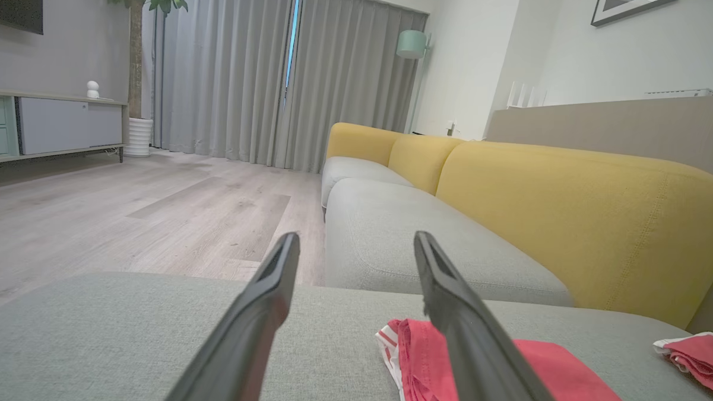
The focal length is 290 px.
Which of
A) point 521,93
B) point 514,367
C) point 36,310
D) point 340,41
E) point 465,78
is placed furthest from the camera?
point 340,41

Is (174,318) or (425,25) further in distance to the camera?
(425,25)

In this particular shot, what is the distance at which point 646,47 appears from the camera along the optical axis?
47.15 inches

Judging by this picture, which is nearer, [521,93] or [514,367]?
[514,367]

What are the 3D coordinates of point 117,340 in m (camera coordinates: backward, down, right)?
(-0.252, 0.130, -0.222)

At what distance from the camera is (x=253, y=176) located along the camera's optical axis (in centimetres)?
283.6

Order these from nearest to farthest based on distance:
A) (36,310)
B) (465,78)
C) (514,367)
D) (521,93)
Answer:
(514,367) < (36,310) < (521,93) < (465,78)

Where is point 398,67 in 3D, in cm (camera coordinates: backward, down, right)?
(-357.0, -159.3, 50.4)

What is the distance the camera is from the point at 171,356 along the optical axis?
242 mm

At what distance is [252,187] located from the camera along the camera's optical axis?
2405 mm

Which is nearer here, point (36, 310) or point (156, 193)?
point (36, 310)

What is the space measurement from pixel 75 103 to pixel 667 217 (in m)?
2.859

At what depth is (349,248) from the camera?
71.4 cm

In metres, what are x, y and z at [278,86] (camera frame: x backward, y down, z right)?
(-3.439, -1.323, -0.907)

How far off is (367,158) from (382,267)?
7.553 ft

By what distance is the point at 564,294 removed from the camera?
672 millimetres

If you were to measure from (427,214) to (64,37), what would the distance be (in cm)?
285.0

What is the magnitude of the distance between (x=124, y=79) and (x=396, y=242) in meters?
3.299

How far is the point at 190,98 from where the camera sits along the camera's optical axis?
332.8 cm

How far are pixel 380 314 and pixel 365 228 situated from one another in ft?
1.445

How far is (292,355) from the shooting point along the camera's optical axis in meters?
0.267

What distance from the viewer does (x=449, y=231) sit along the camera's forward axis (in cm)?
84.3

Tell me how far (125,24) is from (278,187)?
210.3 centimetres
